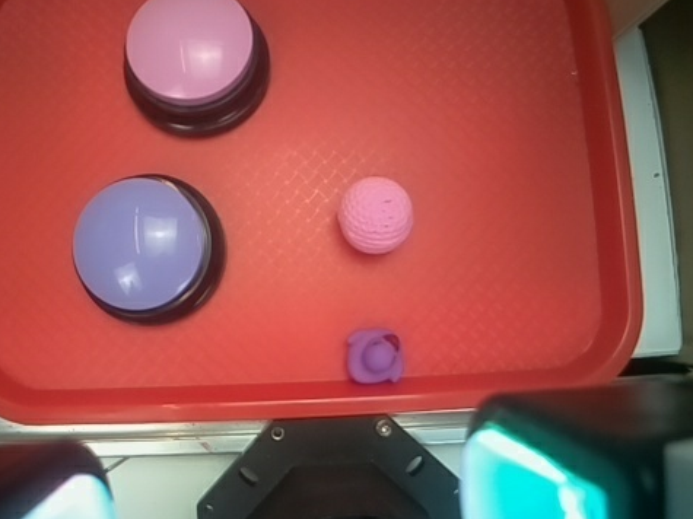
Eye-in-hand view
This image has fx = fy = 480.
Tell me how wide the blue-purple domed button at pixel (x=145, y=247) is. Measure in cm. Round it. 8
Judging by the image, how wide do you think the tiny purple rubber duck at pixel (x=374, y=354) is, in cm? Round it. 3
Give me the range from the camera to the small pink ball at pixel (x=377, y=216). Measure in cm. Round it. 27
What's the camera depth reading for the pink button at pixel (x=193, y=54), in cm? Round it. 27
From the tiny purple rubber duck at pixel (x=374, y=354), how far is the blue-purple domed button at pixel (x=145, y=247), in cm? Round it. 14
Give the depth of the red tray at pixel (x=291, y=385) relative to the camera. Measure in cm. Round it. 28
